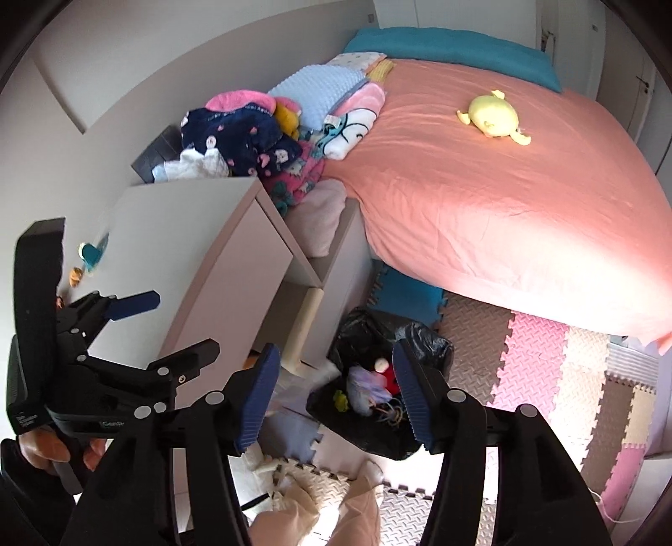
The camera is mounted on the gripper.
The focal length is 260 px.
depth order the spot at pixel (362, 389) vs the spot at pixel (146, 144) - farther: The spot at pixel (362, 389).
the spot at pixel (383, 203) depth estimate: 68.5cm.
estimated 3D distance, the spot at pixel (314, 235) to the spot at pixel (424, 178): 33.7cm.
the spot at pixel (479, 221) depth from viewpoint: 58.9cm.
